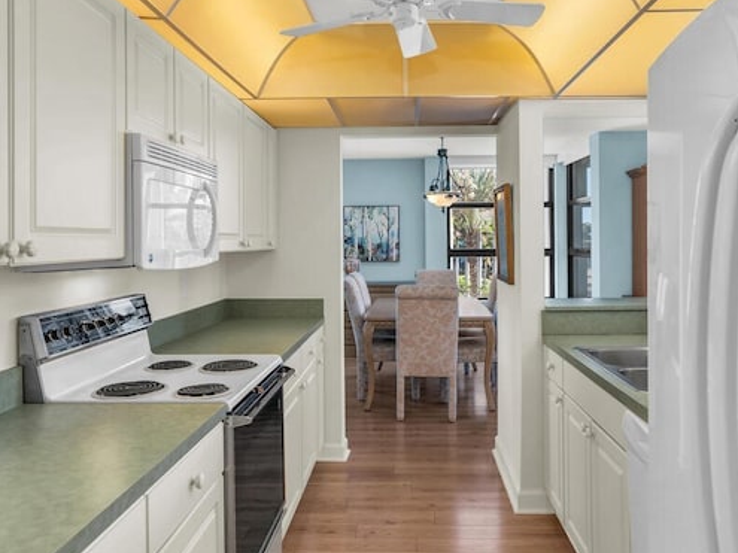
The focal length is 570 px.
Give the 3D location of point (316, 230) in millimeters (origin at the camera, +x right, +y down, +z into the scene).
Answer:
(-329, -299, 3657)

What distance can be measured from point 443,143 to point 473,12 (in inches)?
177

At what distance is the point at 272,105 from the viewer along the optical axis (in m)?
3.04

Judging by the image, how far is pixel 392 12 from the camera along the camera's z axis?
6.33ft

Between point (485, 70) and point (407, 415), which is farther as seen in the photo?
point (407, 415)

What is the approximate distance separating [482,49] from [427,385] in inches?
136

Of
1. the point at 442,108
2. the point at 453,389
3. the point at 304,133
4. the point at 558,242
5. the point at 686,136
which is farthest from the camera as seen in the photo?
the point at 558,242

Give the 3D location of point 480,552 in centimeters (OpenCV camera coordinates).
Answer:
(51, 124, 261)

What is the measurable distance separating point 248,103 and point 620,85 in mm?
1900

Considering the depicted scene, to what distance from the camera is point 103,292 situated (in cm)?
233

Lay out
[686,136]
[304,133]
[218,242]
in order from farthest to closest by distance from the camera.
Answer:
[304,133] > [218,242] > [686,136]

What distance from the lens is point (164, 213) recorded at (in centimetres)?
199

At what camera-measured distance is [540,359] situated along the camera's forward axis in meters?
2.93

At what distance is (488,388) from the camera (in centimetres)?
468

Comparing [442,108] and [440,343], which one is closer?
[442,108]

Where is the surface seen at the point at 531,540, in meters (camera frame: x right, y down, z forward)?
(0.76, 1.23, 2.69)

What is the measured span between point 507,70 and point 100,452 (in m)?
2.37

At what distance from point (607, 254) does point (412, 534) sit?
346cm

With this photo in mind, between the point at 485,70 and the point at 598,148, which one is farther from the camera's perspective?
the point at 598,148

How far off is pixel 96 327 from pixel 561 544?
221 cm

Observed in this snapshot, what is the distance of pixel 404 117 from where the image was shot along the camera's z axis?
10.9 ft

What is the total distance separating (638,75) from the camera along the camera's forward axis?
2.48 meters

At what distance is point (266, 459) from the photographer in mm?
2182
